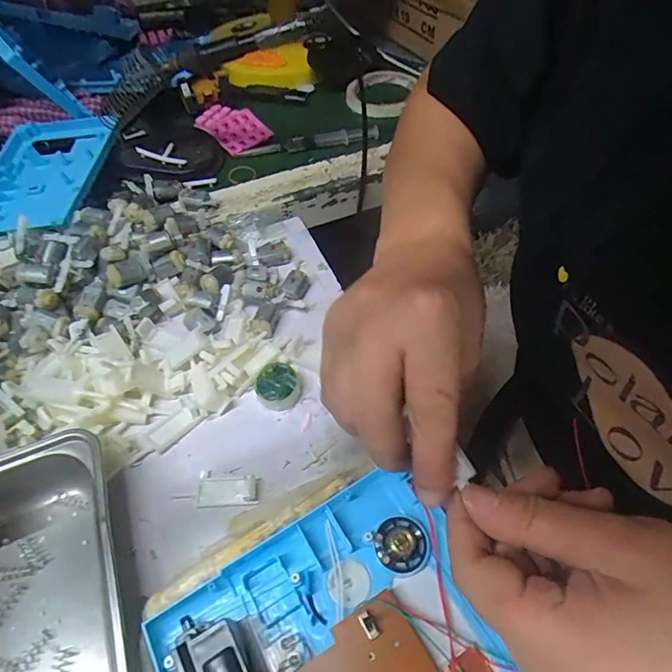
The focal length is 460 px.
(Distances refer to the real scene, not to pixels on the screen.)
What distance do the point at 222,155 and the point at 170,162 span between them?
5.7 centimetres

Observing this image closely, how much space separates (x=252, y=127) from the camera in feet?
1.781

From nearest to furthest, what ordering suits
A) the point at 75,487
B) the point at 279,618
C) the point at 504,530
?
the point at 504,530
the point at 279,618
the point at 75,487

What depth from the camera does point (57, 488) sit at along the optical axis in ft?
0.997

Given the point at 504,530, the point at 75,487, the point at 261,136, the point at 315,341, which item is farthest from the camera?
the point at 261,136

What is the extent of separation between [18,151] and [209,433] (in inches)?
16.39

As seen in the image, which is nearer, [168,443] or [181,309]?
[168,443]

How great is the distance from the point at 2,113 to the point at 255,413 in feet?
1.669

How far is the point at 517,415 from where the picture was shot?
0.352m

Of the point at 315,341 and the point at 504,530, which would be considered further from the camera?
the point at 315,341

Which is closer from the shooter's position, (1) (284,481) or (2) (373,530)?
(2) (373,530)

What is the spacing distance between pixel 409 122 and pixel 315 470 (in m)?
0.277

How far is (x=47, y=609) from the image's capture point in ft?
0.885

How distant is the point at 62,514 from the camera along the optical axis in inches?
11.73

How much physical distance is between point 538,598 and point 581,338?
0.113 m

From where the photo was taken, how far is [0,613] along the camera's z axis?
0.268 meters

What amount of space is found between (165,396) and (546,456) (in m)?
0.287

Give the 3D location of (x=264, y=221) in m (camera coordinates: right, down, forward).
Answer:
(-0.071, -0.114, 0.459)

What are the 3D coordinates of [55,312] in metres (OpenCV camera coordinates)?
(-0.223, -0.019, 0.368)

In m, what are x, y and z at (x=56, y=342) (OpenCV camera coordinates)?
(-0.214, 0.005, 0.353)

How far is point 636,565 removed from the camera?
6.20 inches

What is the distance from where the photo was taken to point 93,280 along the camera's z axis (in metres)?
0.390

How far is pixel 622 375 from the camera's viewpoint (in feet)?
0.659
